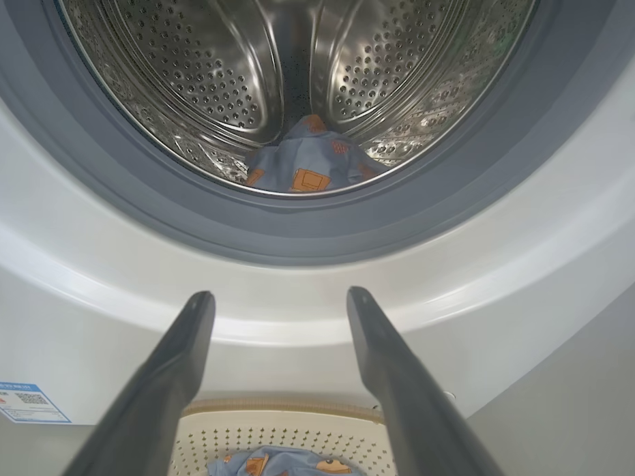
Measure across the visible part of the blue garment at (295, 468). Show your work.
True size ≈ 15.2 cm
Edges: (208, 468), (350, 468)
Apparent size = 350 − 208 = 142 px
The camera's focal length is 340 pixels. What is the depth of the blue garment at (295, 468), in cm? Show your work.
Depth = focal length × true size ÷ apparent size = 340 × 15.2 ÷ 142 = 36.4 cm
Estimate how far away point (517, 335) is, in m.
0.30
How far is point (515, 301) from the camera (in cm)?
26.6
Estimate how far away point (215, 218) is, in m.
0.22
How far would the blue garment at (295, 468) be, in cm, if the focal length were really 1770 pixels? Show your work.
Depth = focal length × true size ÷ apparent size = 1770 × 15.2 ÷ 142 = 189.5 cm
